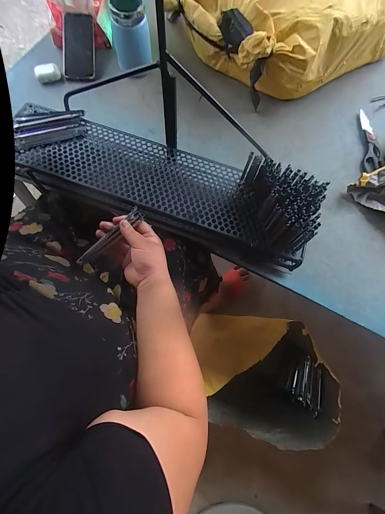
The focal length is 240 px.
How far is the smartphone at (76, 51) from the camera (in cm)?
61.4
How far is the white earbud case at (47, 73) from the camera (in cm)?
60.4
